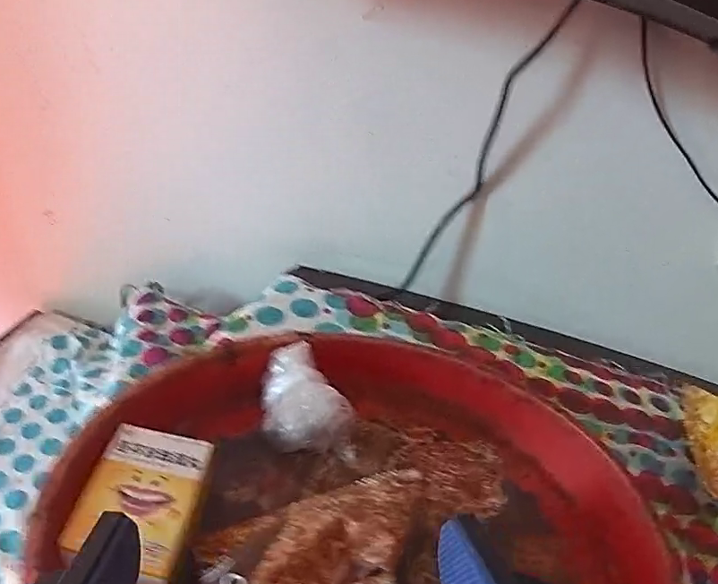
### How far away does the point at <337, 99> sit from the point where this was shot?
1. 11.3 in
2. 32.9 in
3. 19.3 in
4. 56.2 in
3. 19.3 in

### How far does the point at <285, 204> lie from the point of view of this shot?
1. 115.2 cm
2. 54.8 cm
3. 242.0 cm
2. 54.8 cm

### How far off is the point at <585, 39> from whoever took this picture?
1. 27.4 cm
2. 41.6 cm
2. 41.6 cm

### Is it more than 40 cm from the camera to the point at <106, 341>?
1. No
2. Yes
2. Yes

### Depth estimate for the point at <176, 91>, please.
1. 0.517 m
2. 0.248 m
1. 0.517 m

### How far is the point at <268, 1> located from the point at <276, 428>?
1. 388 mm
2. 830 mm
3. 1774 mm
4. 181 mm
1. 388 mm

